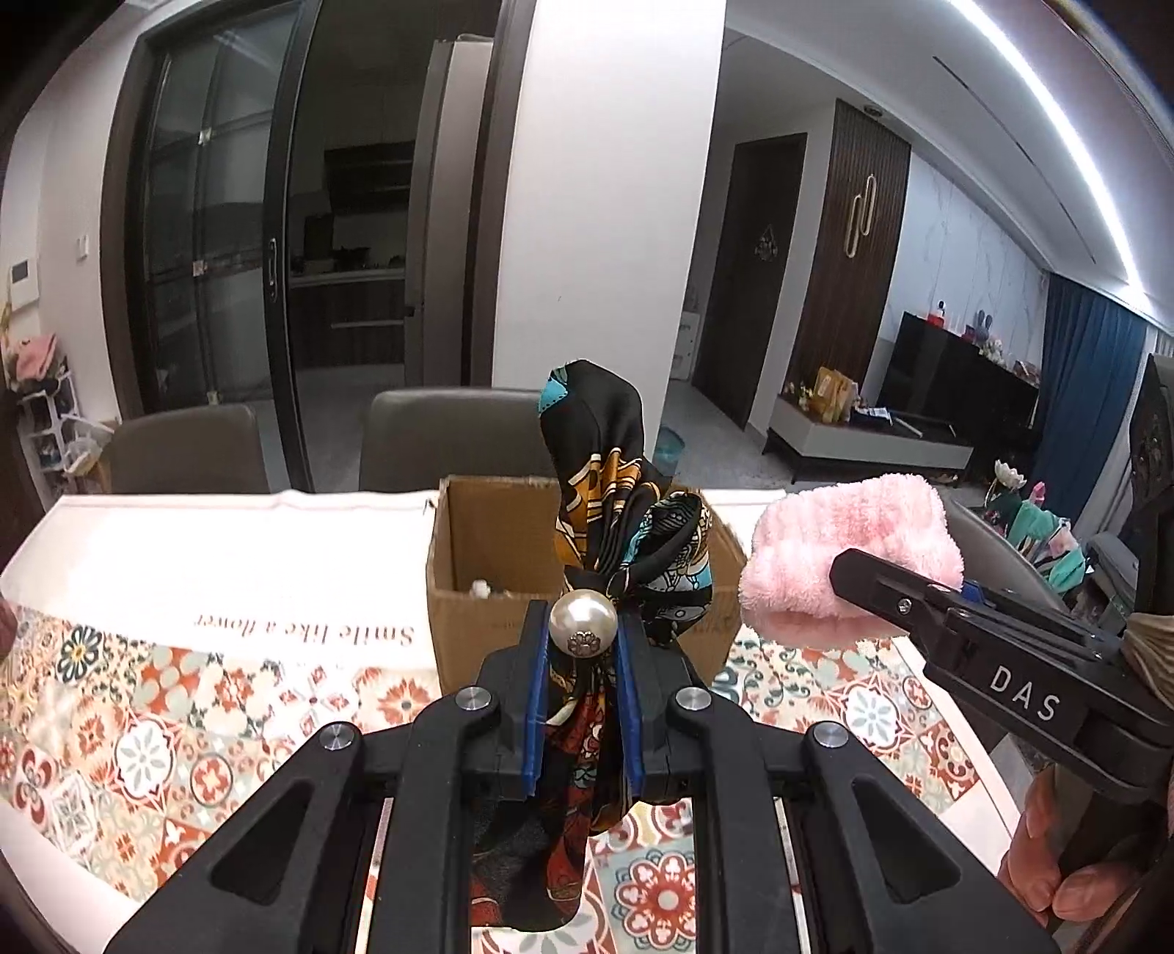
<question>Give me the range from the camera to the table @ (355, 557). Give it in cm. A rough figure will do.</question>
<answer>49</answer>
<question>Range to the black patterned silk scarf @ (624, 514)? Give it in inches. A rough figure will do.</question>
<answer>5</answer>
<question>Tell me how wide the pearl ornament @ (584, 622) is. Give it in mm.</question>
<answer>16</answer>
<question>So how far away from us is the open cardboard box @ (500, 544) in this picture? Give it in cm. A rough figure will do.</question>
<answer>42</answer>
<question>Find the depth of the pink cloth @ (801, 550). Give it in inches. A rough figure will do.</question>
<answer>6</answer>
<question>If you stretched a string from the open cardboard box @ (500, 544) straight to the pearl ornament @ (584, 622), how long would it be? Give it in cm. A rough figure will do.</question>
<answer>33</answer>
